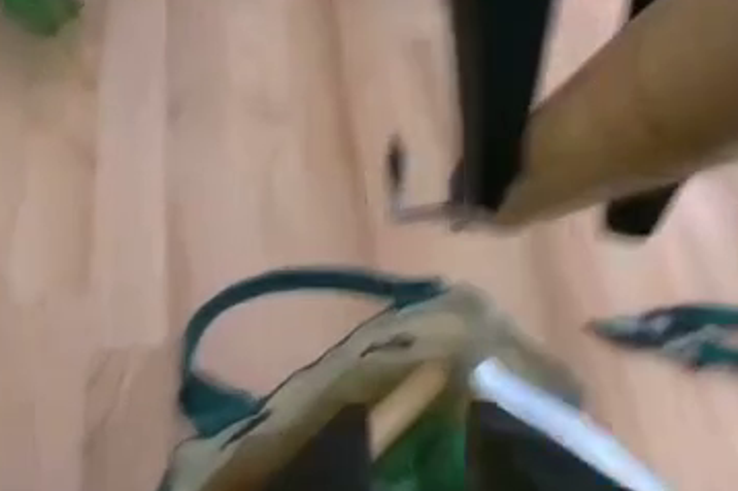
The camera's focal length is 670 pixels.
- gap fingertips the bag at 440,324 (cm): 20.0
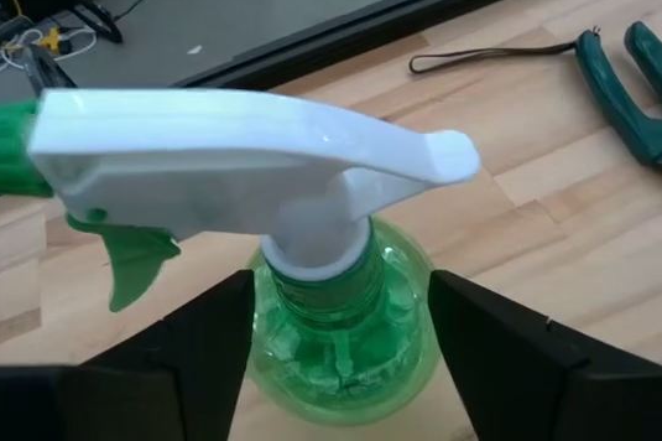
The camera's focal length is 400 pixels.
- gap fingertips the spray bottle at 170,164 (cm): 6.1
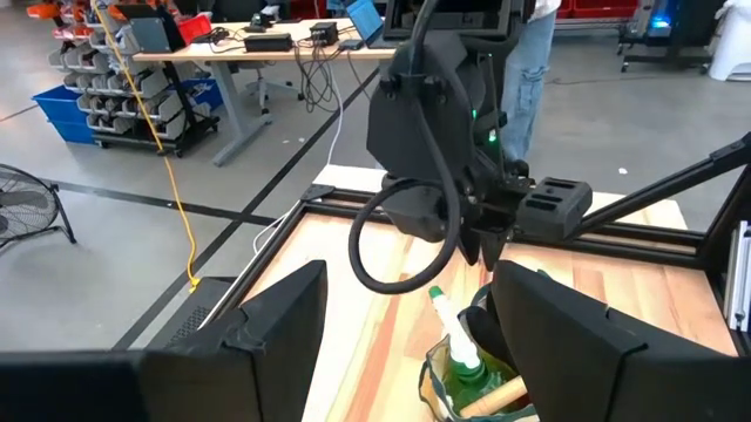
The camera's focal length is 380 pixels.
- gap fingertips the bottle at 473,376 (cm): 31.5
